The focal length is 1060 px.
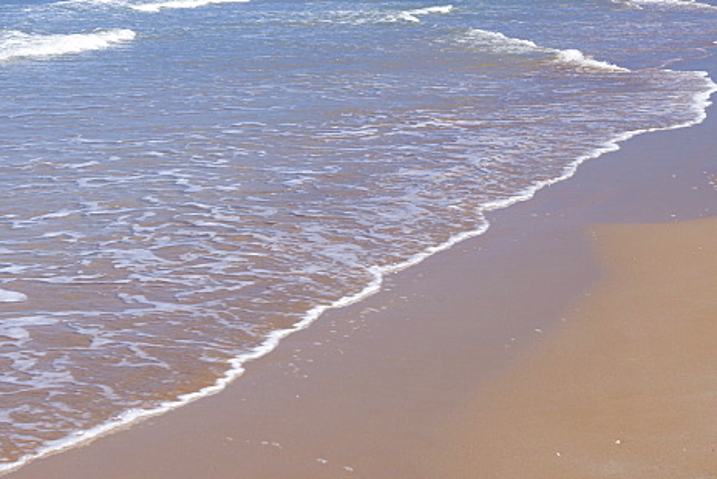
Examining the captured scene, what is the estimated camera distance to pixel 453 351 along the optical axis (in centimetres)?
620

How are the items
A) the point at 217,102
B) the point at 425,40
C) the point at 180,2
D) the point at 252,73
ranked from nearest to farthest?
the point at 217,102 → the point at 252,73 → the point at 425,40 → the point at 180,2

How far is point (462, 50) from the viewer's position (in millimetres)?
24988

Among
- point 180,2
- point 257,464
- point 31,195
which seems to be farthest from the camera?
point 180,2

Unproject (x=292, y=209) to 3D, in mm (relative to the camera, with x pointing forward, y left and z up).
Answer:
(9419, 587, 272)

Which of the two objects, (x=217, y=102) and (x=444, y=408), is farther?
(x=217, y=102)

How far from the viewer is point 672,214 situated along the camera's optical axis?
9.47m

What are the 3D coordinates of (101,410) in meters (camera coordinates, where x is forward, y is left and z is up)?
(5.31, 1.28, -0.85)

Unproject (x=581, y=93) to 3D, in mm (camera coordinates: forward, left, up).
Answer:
(17490, -3641, 2404)

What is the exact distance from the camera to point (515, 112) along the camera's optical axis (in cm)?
1544

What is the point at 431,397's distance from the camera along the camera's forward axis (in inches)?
217

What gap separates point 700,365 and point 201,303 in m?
3.04

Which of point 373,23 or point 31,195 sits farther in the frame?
point 373,23

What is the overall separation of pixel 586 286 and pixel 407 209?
243cm

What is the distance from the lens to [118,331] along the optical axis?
6387 millimetres

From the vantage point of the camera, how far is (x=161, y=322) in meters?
6.58

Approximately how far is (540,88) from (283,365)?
43.0ft

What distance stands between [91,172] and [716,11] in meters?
33.7

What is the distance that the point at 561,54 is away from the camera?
77.0 ft

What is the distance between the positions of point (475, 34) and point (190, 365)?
81.3 ft

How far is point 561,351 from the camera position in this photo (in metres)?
6.24

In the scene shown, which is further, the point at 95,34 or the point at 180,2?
the point at 180,2

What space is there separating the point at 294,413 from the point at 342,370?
61 centimetres
